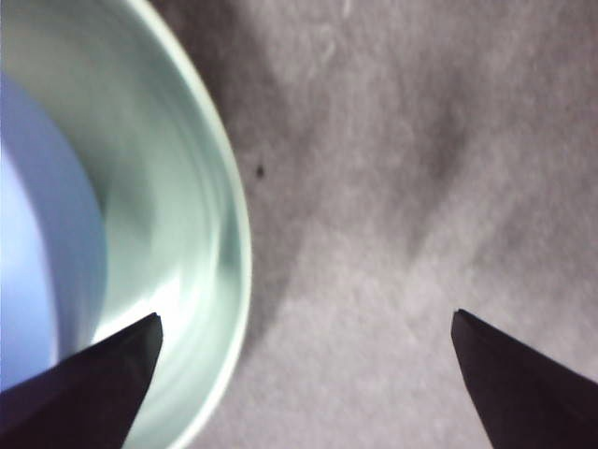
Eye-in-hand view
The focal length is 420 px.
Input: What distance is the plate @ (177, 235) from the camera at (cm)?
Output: 15.1 cm from the camera.
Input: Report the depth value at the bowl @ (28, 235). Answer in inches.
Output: I'd say 3.3 in.
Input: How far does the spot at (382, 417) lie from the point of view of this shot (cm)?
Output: 16.0 cm from the camera.
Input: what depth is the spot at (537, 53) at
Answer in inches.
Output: The depth is 4.9 in.
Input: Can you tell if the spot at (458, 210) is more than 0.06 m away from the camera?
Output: yes
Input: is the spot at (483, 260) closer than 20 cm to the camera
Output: yes
